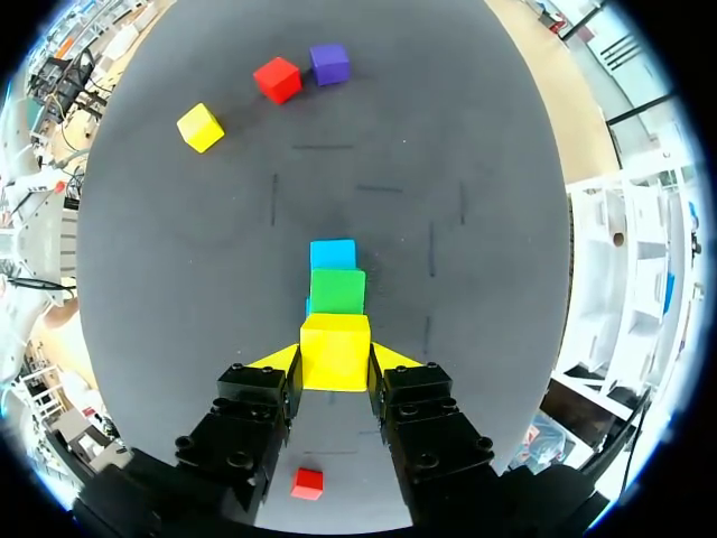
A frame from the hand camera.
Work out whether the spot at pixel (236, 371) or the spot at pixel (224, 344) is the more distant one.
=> the spot at pixel (224, 344)
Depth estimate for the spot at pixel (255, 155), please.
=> around 181 millimetres
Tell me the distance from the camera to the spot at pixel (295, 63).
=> around 178 millimetres
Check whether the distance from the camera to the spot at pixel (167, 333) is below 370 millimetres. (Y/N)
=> Y
